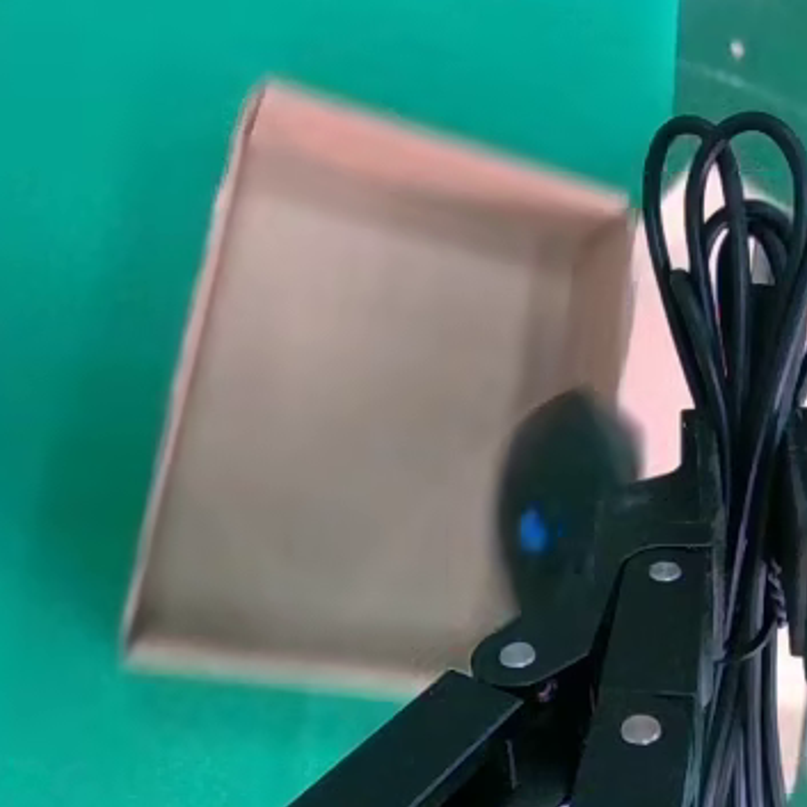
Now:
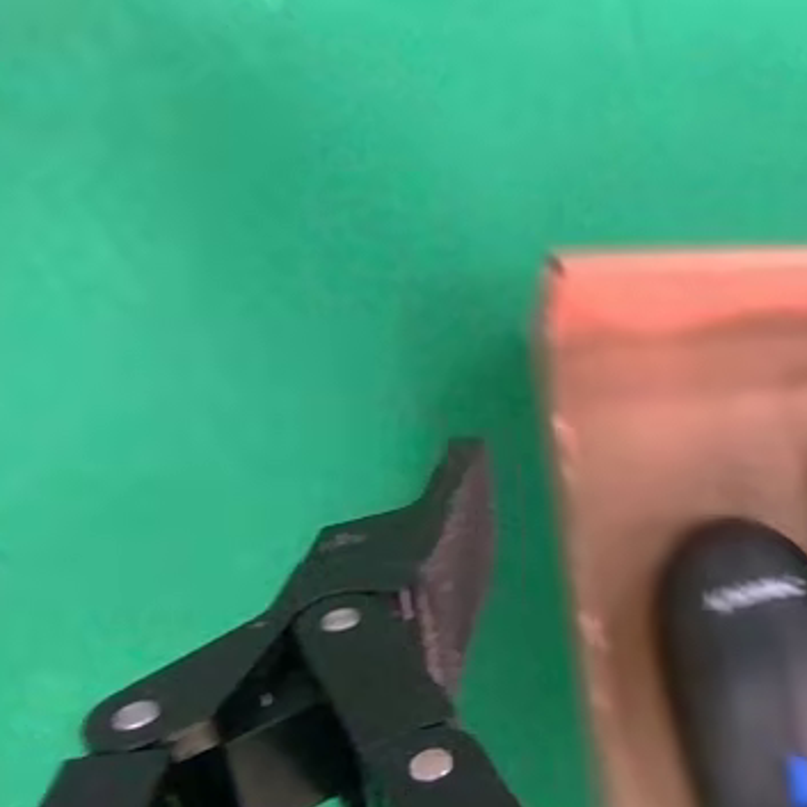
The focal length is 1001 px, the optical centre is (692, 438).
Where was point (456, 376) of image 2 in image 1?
[184, 78]
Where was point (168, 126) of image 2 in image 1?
out of view
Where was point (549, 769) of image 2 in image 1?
[164, 382]
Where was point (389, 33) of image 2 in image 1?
out of view
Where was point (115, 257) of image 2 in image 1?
out of view
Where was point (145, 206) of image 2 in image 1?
out of view
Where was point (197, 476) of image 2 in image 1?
out of view
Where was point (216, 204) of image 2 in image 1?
out of view
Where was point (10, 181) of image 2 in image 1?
out of view
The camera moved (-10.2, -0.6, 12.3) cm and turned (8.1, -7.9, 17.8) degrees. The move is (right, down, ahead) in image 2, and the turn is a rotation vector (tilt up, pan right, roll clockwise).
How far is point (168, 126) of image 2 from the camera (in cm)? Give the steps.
Same point in image 1: out of view, so can't triangulate
Depth by eye: about 33.8 cm
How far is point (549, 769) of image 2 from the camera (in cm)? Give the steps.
Same point in image 1: (164, 382)
Lens distortion: small
Without the rotation = (164, 382) rotated by (-8.1, 7.9, -17.8) degrees = (351, 657)
Shift in x = 351 - 549 = -198 px
Pixels from centre = 351 - 692 = -341 px
Depth = (focal length * move right - pixels from centre * move ahead) / shift = (1001 * (-10.2) - (-341) * 12.3) / (-198) = (-10210.2 - (-4194.3)) / (-198) = -6015.9 / (-198) = 30.4 cm
